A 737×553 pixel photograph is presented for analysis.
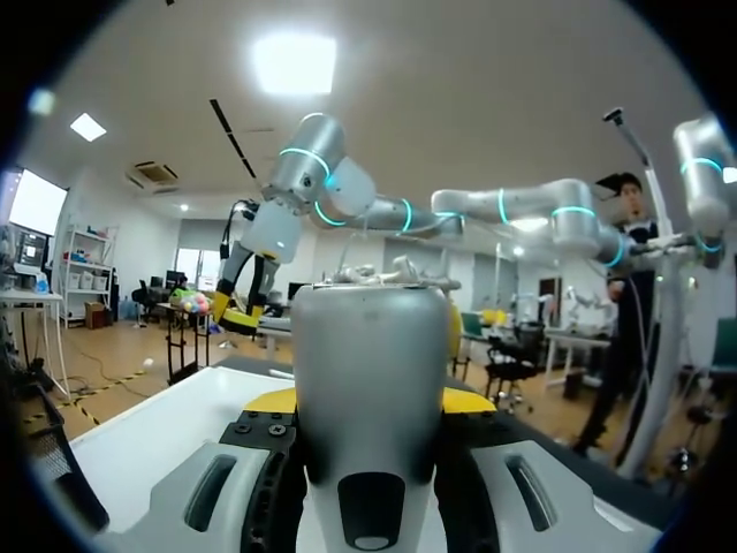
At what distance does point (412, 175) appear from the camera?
9.651 feet

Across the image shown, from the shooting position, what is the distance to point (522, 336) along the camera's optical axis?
7.628 feet

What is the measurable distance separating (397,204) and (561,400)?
9.883ft

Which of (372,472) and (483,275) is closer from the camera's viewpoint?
(372,472)

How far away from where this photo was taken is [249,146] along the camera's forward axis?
2.310 m

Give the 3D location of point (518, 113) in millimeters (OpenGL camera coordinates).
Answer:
(1260, 1498, -1453)

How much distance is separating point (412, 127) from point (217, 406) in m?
2.502

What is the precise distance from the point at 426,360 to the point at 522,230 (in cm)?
512.4

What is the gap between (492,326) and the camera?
13.580ft

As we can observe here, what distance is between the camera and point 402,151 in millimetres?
2439

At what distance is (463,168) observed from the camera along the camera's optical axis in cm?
258.2

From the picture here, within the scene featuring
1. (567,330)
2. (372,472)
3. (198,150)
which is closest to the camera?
(372,472)

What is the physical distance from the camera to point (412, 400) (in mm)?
66

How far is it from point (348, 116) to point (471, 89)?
1154mm

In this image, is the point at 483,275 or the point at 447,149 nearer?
the point at 447,149

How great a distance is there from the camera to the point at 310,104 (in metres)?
1.707

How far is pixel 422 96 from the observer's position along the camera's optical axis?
5.089 feet

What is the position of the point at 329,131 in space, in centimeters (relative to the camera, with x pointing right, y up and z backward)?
(-7.8, 27.0, -36.5)

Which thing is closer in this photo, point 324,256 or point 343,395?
point 343,395

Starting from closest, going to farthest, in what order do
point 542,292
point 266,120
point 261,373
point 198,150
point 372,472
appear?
point 372,472 < point 261,373 < point 266,120 < point 198,150 < point 542,292

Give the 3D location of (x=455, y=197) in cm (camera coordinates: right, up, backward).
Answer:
(24.0, 25.9, -66.3)

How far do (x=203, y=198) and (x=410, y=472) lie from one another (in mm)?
5064

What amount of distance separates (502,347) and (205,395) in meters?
2.022
